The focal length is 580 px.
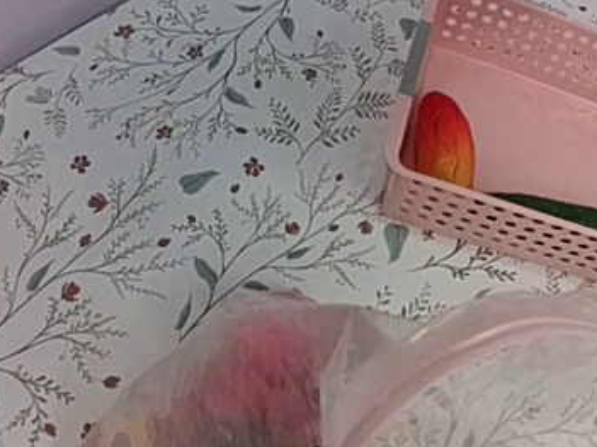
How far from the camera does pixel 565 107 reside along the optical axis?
503 mm

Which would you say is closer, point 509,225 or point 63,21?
point 509,225

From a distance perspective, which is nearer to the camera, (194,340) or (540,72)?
(194,340)

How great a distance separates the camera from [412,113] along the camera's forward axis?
0.45 metres

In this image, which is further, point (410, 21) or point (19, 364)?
point (410, 21)

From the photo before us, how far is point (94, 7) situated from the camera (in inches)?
20.61

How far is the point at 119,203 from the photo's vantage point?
0.44 metres

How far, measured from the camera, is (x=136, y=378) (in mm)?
383

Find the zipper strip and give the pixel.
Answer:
(506, 328)

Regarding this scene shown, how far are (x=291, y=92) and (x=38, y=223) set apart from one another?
238 millimetres

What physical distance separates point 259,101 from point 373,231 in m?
0.15

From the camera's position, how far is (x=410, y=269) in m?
0.43

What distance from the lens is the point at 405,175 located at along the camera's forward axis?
378 millimetres

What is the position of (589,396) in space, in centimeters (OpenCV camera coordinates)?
(22.1, 13.7, 39.5)

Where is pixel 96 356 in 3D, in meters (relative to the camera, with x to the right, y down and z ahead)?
(-0.143, 0.095, 0.388)

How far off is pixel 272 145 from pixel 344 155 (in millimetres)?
59

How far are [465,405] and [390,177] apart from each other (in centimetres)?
17.1

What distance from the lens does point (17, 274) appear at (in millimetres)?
407
